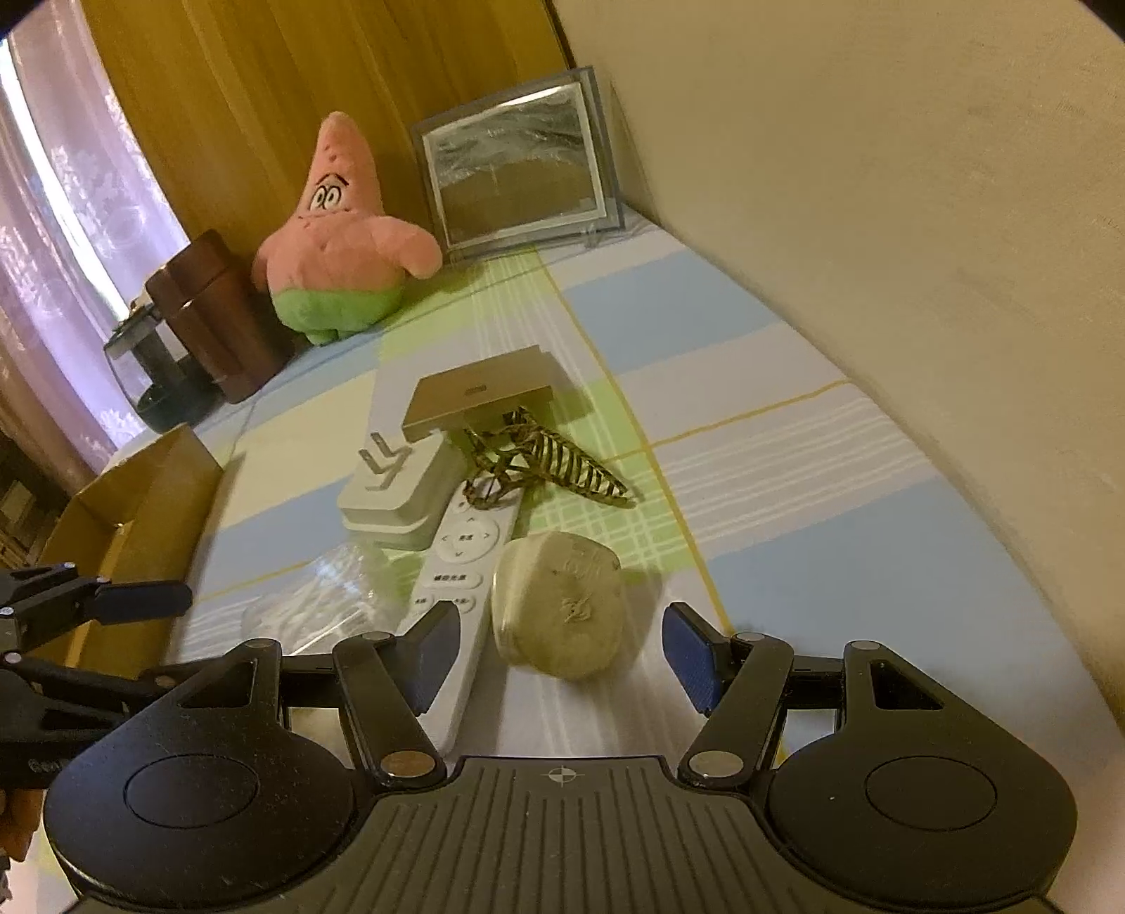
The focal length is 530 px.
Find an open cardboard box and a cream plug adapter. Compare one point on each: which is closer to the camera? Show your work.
Open cardboard box: at (141, 507), depth ≈ 30.0 cm
Cream plug adapter: at (402, 495), depth ≈ 25.4 cm
Depths: 25.4 < 30.0
Closer to the camera: cream plug adapter
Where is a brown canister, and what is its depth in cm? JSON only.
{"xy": [211, 317], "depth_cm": 46.6}
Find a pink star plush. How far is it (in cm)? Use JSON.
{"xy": [338, 247], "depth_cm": 43.5}
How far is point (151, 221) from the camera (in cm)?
102.4
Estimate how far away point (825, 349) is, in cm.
26.8
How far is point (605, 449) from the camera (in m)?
0.269
